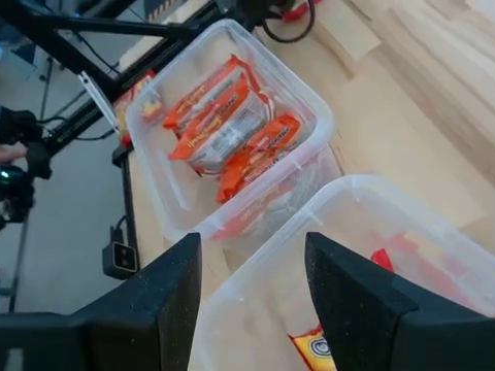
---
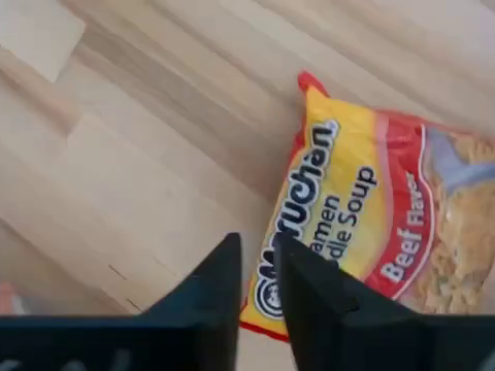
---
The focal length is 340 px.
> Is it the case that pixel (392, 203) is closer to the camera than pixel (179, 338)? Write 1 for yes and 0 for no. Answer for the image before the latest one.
0
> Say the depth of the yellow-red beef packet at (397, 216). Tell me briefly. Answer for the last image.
I'd say 14.9 centimeters.
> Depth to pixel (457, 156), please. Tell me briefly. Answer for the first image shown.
Pixel (457, 156) sits about 36.2 centimeters away.
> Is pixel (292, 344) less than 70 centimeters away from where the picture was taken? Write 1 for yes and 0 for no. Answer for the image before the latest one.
1
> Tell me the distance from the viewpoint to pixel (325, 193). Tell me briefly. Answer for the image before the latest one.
Approximately 40.6 centimeters.
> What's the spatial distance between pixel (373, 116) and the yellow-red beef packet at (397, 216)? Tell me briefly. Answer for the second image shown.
Looks like 4.4 centimeters.
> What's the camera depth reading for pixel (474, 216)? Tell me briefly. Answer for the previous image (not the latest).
Somewhere near 33.0 centimeters.
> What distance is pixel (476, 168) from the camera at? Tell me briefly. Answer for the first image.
About 34.8 centimeters from the camera.
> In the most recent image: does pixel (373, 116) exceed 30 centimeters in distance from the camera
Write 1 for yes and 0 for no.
0
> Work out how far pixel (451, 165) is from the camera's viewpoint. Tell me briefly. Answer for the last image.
Its depth is about 14.6 centimeters.
